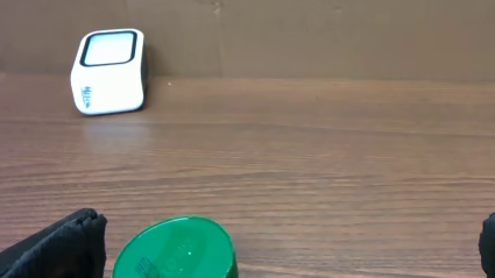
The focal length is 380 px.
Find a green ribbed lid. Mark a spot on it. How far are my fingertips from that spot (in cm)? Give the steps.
Where the fingertips would meet: at (299, 230), depth ≈ 9.5 cm
Green ribbed lid: at (176, 263), depth ≈ 20.6 cm
Forward = object depth − fingertip depth = 20.6 − 9.5 = 11.1 cm
Right of the fingertips ≈ -6.8 cm
Down from the fingertips ≈ 6.0 cm
Total distance = √(forward² + right² + down²) = √(11.1² + (-6.8)² + 6.0²) = 14.3 cm
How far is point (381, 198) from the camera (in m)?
0.371
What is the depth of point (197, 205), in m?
0.365
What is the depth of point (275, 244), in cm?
32.1
